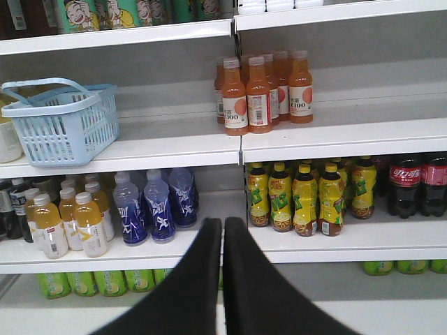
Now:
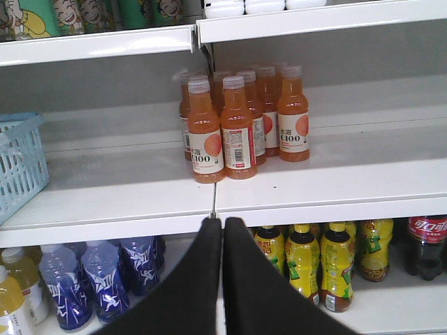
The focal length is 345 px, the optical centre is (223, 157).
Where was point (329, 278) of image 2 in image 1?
[324, 209]
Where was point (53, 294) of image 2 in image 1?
[122, 216]
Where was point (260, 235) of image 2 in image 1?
[273, 176]
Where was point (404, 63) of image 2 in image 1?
[390, 50]
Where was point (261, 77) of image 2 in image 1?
[277, 59]
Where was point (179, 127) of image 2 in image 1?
[214, 100]
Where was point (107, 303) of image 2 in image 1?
[160, 224]
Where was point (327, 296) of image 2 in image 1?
[323, 223]
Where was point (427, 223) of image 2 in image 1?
[402, 171]
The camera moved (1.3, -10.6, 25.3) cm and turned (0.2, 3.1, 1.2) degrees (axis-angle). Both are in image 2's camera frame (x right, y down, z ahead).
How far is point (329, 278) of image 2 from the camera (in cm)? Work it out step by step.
Match in image 1: (324, 209)
Lens distortion: small
Corrected for the turn = (324, 209) rotated by (-0.2, -3.1, -1.2) degrees = (305, 208)
Disparity in y = 208 − 278 = -70 px
Pixels from centre = 208 − 157 = 51 px
Depth = (focal length × move down − pixels from centre × move ahead) ÷ disparity = (345 × (-10.6) − 51 × 25.3) ÷ (-70) = (-3657 − 1290.3) ÷ (-70) = -4947.3 ÷ (-70) = 70.7 cm
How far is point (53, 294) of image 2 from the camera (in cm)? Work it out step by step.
Match in image 1: (122, 216)
Lens distortion: small
Corrected for the turn = (122, 216) rotated by (-0.2, -3.1, -1.2) degrees = (103, 221)
Disparity in y = 221 − 294 = -73 px
Pixels from centre = 221 − 157 = 64 px
Depth = (focal length × move down − pixels from centre × move ahead) ÷ disparity = (345 × (-10.6) − 64 × 25.3) ÷ (-73) = (-3657 − 1619.2) ÷ (-73) = -5276.2 ÷ (-73) = 72.3 cm
